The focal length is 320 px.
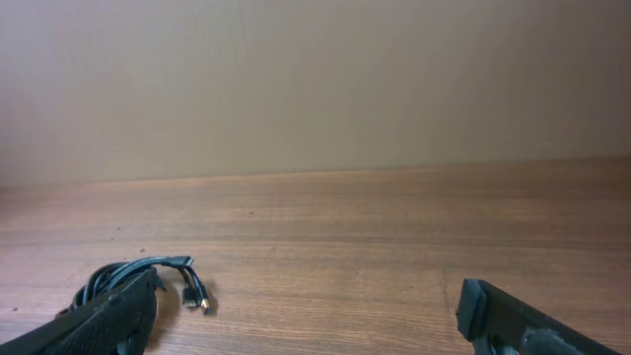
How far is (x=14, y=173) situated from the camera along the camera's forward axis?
795 millimetres

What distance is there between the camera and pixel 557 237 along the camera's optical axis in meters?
0.379

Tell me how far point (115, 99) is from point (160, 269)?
0.424 m

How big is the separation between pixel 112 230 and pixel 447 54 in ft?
2.067

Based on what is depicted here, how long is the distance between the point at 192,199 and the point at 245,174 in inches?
4.95

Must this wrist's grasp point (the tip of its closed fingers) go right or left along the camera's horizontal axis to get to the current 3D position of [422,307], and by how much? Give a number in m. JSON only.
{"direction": "right", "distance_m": 0.109}

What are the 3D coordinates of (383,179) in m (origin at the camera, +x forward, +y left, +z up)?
(0.578, -0.128, -0.006)

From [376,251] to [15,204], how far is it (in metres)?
0.797

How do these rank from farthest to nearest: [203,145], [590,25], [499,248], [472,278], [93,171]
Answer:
[93,171] → [203,145] → [590,25] → [499,248] → [472,278]

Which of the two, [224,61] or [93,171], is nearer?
[224,61]

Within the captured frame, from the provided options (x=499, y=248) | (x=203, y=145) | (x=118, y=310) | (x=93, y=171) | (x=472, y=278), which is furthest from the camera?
(x=93, y=171)

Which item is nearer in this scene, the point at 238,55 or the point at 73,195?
the point at 238,55

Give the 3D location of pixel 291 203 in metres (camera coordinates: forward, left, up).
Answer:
(0.542, 0.035, -0.045)

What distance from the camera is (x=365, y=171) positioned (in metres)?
0.618

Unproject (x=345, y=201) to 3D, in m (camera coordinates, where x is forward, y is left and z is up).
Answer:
(0.525, -0.055, -0.041)

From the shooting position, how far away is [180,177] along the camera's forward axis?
717 millimetres

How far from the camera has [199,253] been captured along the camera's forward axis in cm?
44.5

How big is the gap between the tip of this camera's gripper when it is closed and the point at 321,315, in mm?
251

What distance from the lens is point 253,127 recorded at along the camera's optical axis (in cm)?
63.7

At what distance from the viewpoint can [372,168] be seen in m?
0.630

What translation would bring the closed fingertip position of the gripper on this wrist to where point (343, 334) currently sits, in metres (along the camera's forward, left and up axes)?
(0.204, -0.030, -0.114)

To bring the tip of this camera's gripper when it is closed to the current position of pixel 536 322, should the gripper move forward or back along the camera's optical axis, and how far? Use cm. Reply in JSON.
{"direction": "back", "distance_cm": 2.8}

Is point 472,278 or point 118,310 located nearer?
point 118,310

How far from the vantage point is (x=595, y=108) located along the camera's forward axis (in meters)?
0.519

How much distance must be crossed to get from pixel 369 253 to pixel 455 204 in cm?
16.9

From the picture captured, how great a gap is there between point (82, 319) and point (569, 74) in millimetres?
662

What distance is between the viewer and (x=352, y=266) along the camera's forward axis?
0.382 m
